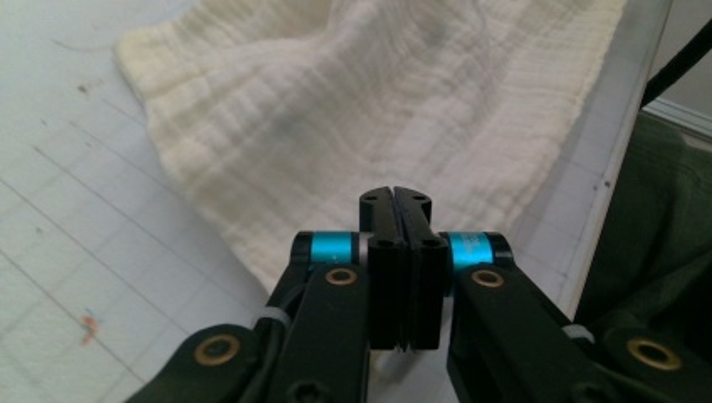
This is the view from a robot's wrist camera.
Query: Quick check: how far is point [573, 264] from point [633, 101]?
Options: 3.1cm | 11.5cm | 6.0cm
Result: 11.5cm
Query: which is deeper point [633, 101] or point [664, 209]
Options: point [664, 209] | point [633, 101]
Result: point [664, 209]
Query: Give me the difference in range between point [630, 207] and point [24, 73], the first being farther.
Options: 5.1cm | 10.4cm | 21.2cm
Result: 5.1cm
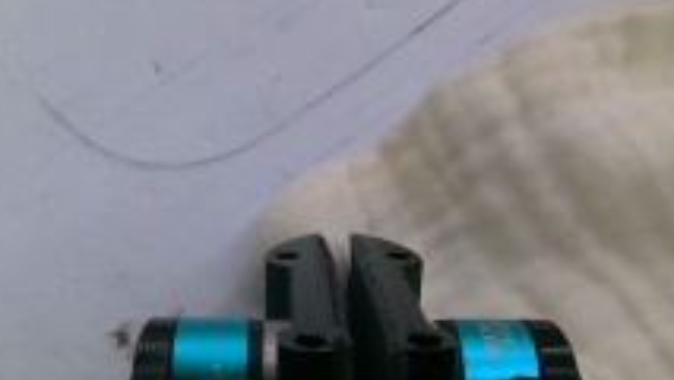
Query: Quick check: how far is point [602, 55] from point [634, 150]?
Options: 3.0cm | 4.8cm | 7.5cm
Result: 3.0cm
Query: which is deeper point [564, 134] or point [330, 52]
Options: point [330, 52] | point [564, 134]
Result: point [330, 52]
